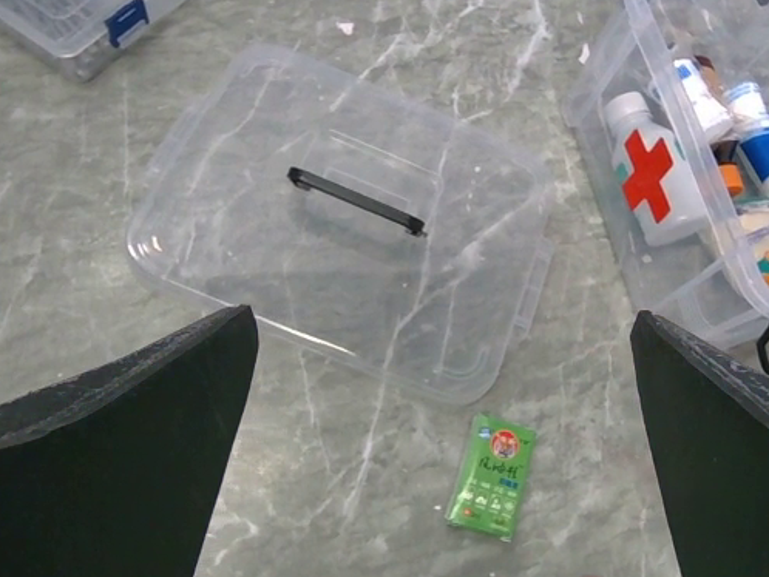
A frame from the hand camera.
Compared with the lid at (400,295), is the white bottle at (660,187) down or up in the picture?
Up
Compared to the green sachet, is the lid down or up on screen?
Up
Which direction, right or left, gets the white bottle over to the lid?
Left
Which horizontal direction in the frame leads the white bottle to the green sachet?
Left
